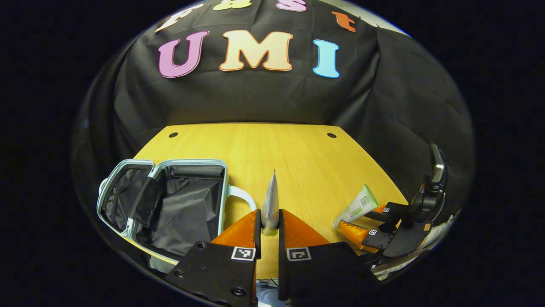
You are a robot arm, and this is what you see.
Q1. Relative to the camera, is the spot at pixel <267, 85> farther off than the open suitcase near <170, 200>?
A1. yep

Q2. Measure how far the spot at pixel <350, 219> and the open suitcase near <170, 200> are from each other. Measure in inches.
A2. ~17.0 in

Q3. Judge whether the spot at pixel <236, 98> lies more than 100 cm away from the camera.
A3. nope

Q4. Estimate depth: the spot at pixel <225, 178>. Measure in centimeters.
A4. ~29.4 cm

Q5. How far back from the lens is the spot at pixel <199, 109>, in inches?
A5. ~24.3 in

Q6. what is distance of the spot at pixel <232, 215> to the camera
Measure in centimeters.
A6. ~28.5 cm

